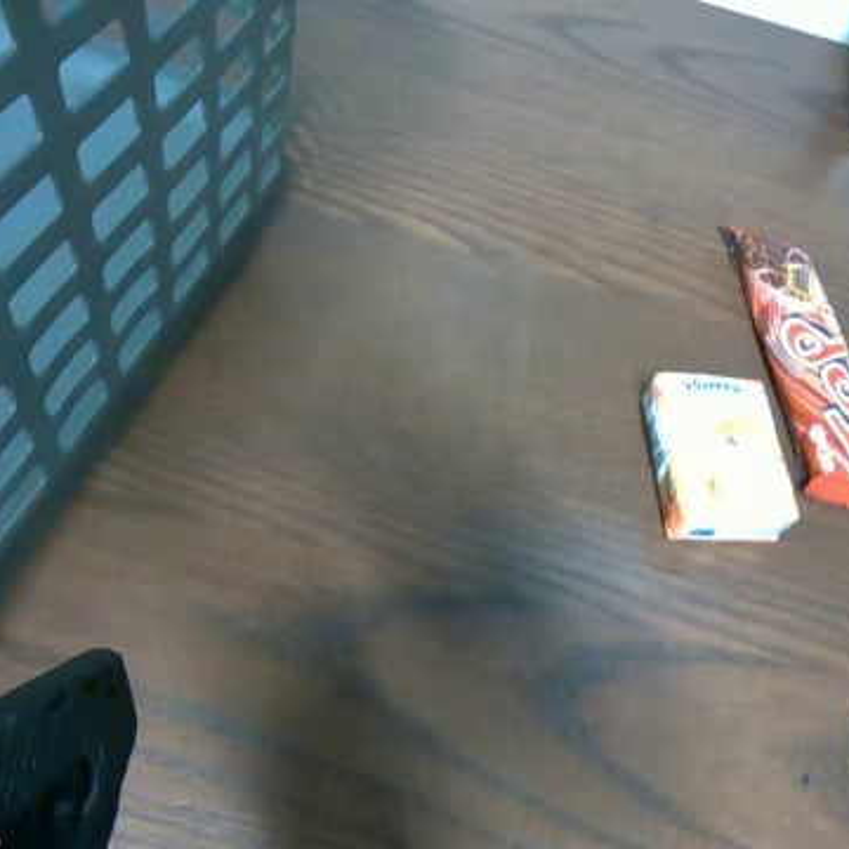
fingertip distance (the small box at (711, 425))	26.6 centimetres
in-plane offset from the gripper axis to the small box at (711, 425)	right: 9.7 centimetres, down: 7.7 centimetres
